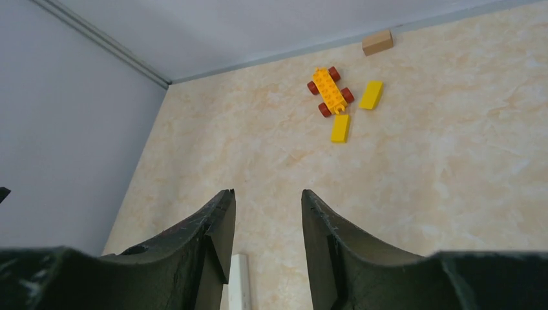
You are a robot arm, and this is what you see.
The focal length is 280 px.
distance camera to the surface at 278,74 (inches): 26
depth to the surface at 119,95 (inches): 34
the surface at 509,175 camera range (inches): 13
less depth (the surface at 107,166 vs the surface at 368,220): surface at 368,220
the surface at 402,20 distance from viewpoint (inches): 20
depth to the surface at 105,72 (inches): 33
